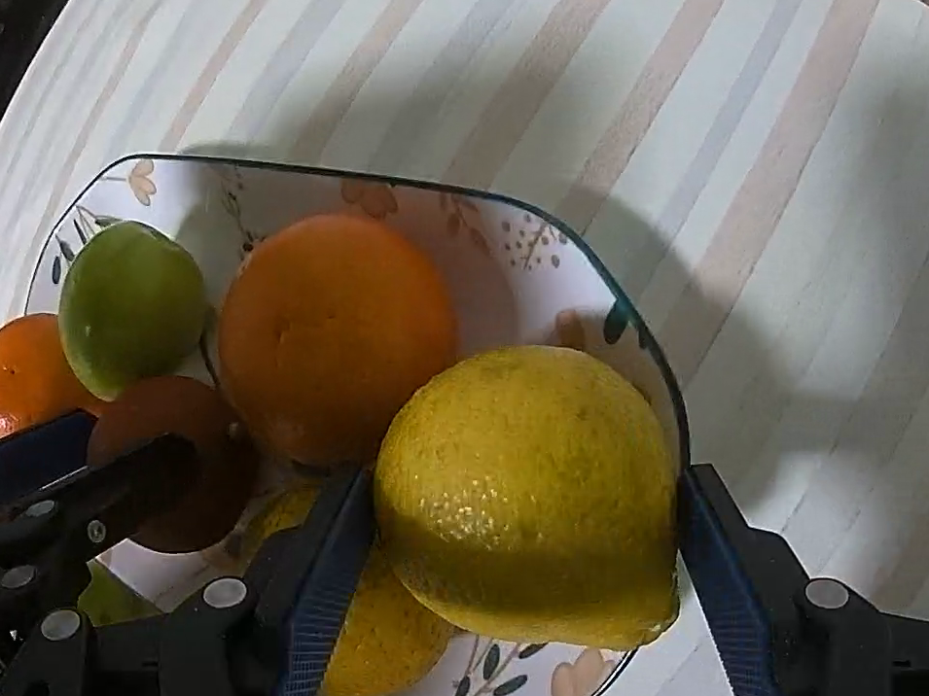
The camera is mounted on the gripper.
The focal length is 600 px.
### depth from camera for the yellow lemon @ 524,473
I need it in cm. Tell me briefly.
The camera sees the yellow lemon @ 524,473 at a depth of 9.7 centimeters.

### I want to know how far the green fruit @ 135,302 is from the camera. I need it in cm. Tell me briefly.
The distance from the camera to the green fruit @ 135,302 is 15.7 centimeters.

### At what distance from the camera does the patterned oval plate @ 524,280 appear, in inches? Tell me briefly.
The patterned oval plate @ 524,280 is at a depth of 6.2 inches.

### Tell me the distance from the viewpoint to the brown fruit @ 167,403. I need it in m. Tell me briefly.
The brown fruit @ 167,403 sits 0.146 meters from the camera.

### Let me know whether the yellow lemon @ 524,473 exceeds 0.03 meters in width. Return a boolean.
True

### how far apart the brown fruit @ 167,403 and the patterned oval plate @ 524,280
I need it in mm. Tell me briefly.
From the brown fruit @ 167,403 to the patterned oval plate @ 524,280 it is 105 millimeters.

